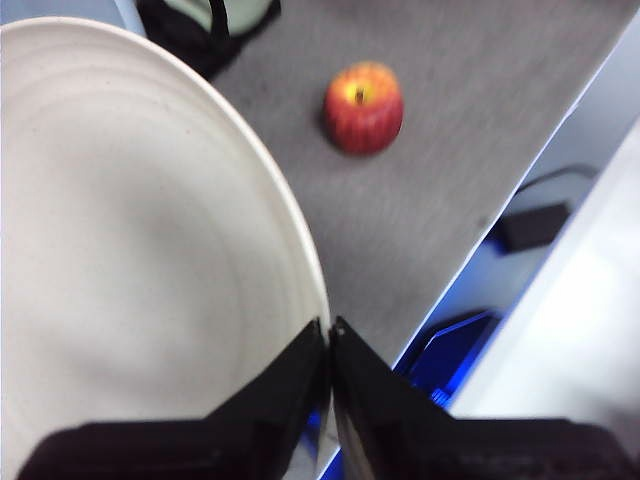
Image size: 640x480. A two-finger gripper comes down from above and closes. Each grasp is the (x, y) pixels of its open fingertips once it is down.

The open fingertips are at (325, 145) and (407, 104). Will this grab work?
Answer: Yes

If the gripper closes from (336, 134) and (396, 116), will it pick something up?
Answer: No

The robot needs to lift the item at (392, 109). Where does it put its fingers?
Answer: [[314, 118], [411, 119]]

